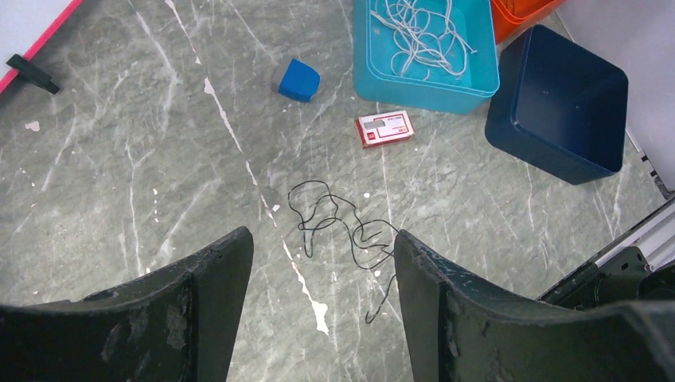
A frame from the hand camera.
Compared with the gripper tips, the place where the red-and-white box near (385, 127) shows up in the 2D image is higher.
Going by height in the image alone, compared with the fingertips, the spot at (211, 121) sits higher.
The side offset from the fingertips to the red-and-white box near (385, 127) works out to 6.6 centimeters right.
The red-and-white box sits 43.7 centimeters from the camera.
